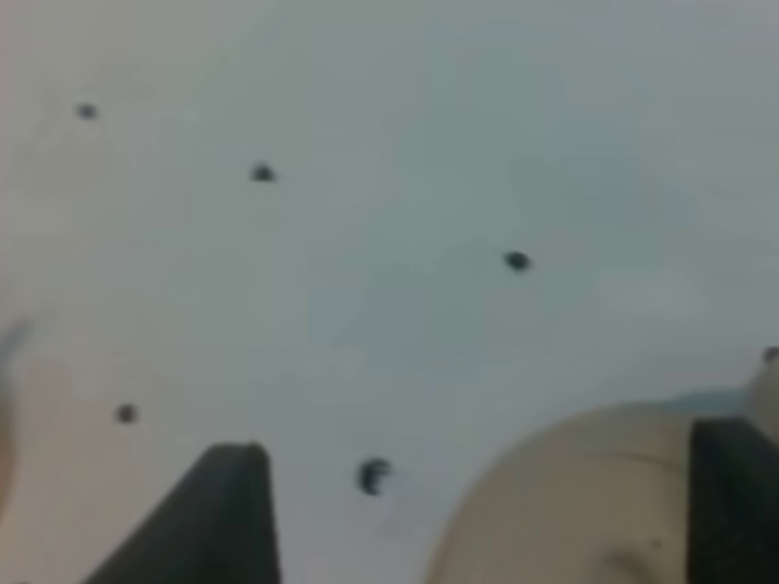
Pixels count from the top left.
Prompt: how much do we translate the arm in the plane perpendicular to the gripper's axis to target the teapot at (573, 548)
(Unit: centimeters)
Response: Right: 2.7 cm / down: 7.0 cm

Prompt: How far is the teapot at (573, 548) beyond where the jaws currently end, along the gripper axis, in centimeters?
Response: 7.2 cm

